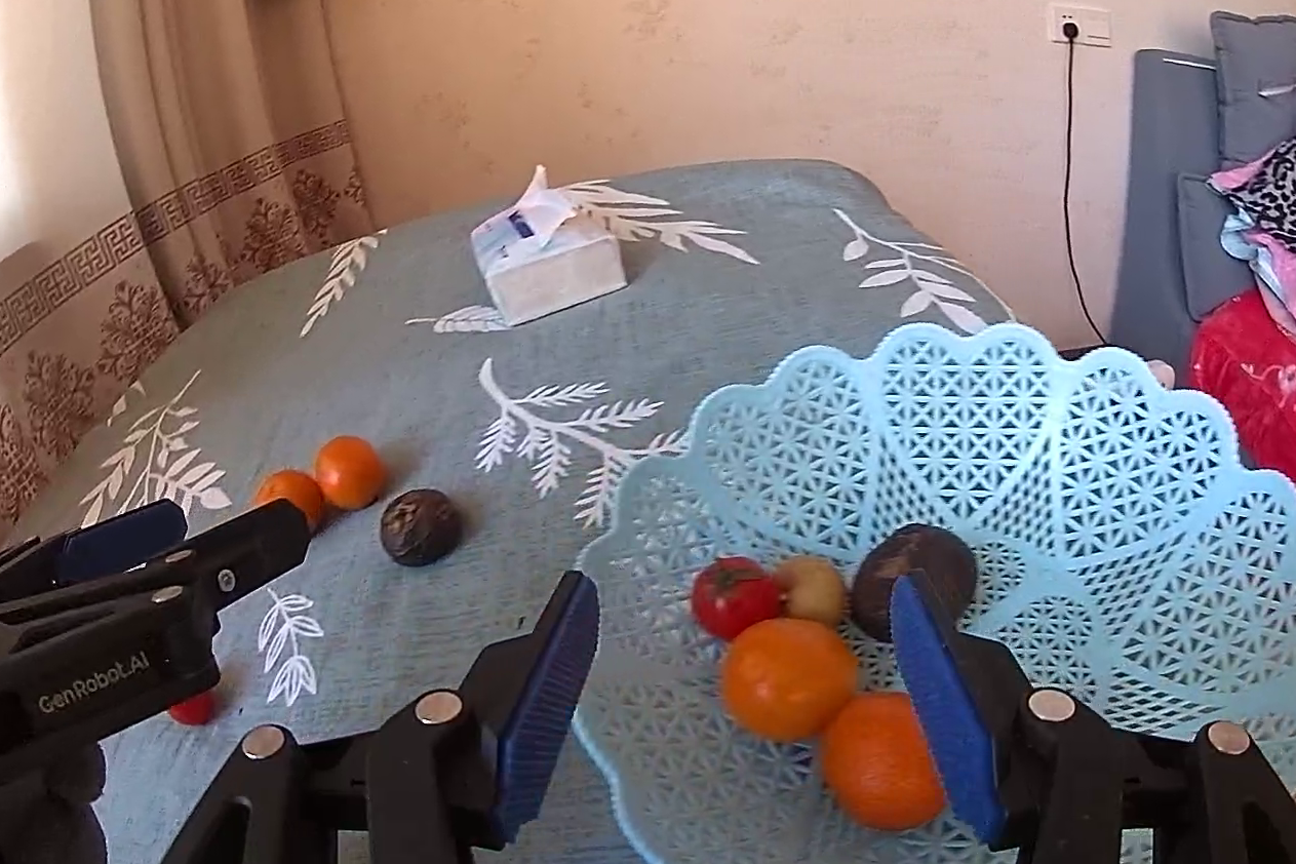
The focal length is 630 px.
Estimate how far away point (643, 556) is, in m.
0.19
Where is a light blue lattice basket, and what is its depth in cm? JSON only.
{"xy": [1147, 576], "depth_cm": 17.6}
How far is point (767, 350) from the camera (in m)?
0.35
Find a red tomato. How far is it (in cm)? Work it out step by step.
Position in the image: (732, 594)
Edges: (694, 615), (770, 576)
Apparent size = √((770 - 694)² + (615 - 576)²) = 85 px
Real size ≈ 2.6 cm
Distance = focal length × real size / apparent size = 630 × 2.6 / 85 = 19.3 cm
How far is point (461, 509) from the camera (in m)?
0.27
